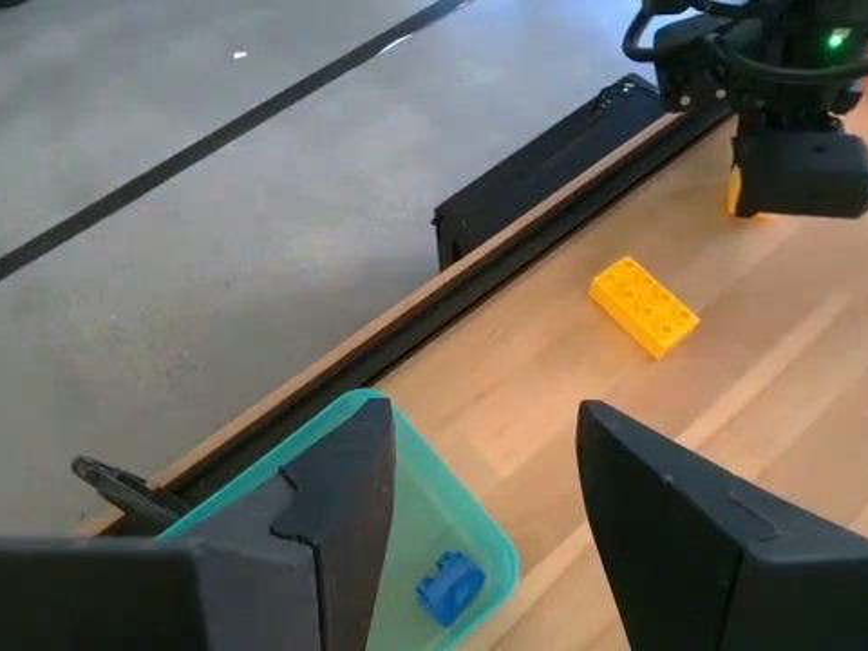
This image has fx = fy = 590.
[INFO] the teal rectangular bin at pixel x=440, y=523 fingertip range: 9.6 inches.
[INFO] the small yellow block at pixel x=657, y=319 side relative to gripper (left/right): Right.
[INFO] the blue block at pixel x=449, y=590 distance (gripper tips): 7.5 inches.
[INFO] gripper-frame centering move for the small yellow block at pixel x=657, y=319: Right 5.3 inches, then down 2.5 inches.
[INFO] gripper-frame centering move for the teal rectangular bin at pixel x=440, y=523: Left 0.2 inches, then down 6.4 inches.
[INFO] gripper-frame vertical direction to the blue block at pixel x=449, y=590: Down.
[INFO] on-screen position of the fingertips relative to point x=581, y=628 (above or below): Above.
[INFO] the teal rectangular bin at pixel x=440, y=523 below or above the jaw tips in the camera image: Below.
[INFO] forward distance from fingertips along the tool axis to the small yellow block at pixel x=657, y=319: 10.2 inches.
